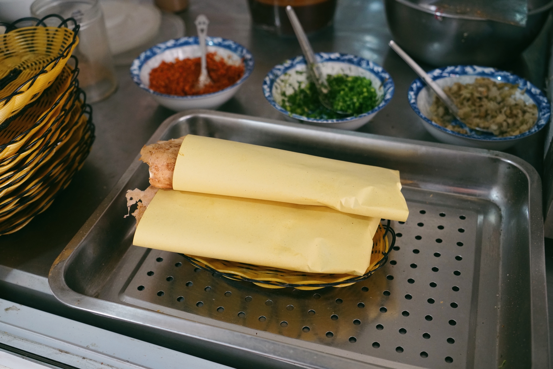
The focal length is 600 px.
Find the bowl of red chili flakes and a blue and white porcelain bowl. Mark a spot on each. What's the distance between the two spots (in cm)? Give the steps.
Bowl of red chili flakes: at (185, 70), depth ≈ 74.8 cm
Blue and white porcelain bowl: at (331, 67), depth ≈ 73.8 cm
Difference in the image plane ≈ 18.3 cm
Depth difference = 74.8 − 73.8 = 1.0 cm
Total distance = √(difference in the image plane² + depth difference²) = √(18.3² + 1.0²) = 18.3 cm
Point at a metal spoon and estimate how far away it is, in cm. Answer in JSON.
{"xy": [311, 61], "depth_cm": 72.3}
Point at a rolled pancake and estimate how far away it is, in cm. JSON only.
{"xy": [257, 232], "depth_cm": 52.2}
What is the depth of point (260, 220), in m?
0.530
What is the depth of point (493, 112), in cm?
66.0
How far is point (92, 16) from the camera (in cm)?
70.6
